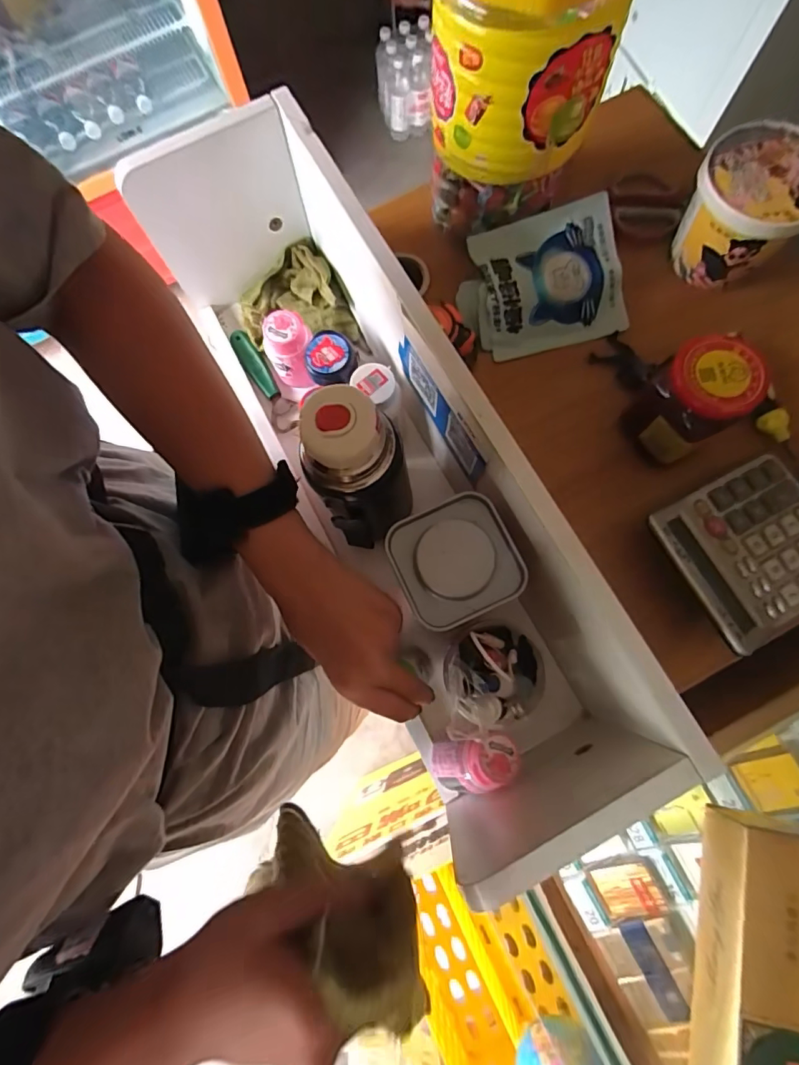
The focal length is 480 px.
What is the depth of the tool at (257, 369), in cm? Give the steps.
Edge pixels: (235, 329), (273, 400)
True size across the view: about 8.7 cm
Apparent size = sqrt((273 - 235)^2 + (400 - 329)^2) = 81 px
Depth = focal length * true size / apparent size = 480 * 8.7 / 81 = 51.6 cm
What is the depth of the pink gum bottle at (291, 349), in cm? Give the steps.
Edge pixels: (286, 309), (288, 388)
True size across the view: about 8.1 cm
Apparent size = sqrt((288 - 286)^2 + (388 - 309)^2) = 79 px
Depth = focal length * true size / apparent size = 480 * 8.1 / 79 = 49.2 cm
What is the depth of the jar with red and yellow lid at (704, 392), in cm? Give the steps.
Edge pixels: (628, 436), (759, 355)
True size across the view: about 13.0 cm
Apparent size = sqrt((759 - 628)^2 + (436 - 355)^2) = 154 px
Depth = focal length * true size / apparent size = 480 * 13.0 / 154 = 40.5 cm
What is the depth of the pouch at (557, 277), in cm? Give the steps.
Edge pixels: (479, 296), (621, 263)
True size across the view: about 14.6 cm
Apparent size = sqrt((621 - 479)^2 + (296 - 263)^2) = 146 px
Depth = focal length * true size / apparent size = 480 * 14.6 / 146 = 48.0 cm
